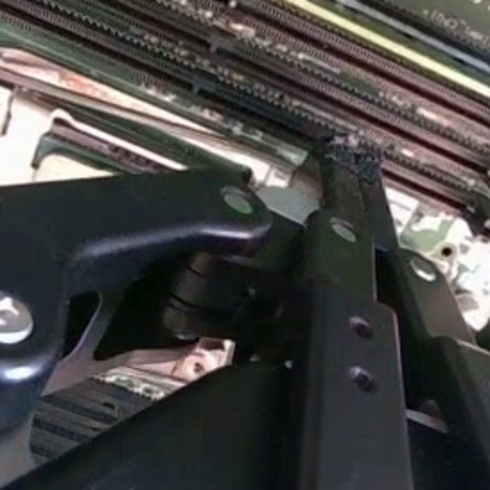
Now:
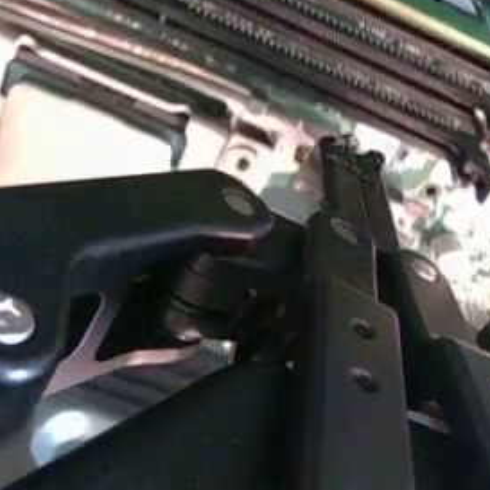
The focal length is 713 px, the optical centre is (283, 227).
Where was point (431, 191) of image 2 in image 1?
[447, 251]
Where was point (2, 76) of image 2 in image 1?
[35, 148]
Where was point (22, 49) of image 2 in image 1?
[56, 122]
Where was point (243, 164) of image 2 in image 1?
hidden
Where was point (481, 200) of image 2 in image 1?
out of view
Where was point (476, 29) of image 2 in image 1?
out of view
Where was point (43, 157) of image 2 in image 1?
hidden
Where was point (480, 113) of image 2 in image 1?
out of view
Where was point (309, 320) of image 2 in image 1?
on the gripper
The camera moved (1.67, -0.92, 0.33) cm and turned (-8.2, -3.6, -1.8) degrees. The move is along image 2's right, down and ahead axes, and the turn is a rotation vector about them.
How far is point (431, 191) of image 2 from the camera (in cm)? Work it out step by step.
In image 1: (447, 251)
Lens distortion: small
Corrected for the turn = (447, 251) rotated by (8.2, 3.6, 1.8) degrees = (497, 154)
Disparity in x = 497 - 431 = 66 px
Pixels from centre = 497 - 283 = 214 px
Depth = (focal length * move right - pixels from centre * move ahead) / disparity = (713 * 1.67 - 214 * 0.33) / 66 = (1190.71 - 70.62) / 66 = 1120.09 / 66 = 17.0 cm
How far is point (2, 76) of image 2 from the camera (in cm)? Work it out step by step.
In image 1: (35, 148)
Lens distortion: small
Corrected for the turn = (35, 148) rotated by (8.2, 3.6, 1.8) degrees = (83, 38)
Disparity in x = 83 - 2 = 81 px
Pixels from centre = 83 - 283 = -200 px
Depth = (focal length * move right - pixels from centre * move ahead) / disparity = (713 * 1.67 - (-200) * 0.33) / 81 = (1190.71 - (-66)) / 81 = 1256.71 / 81 = 15.5 cm
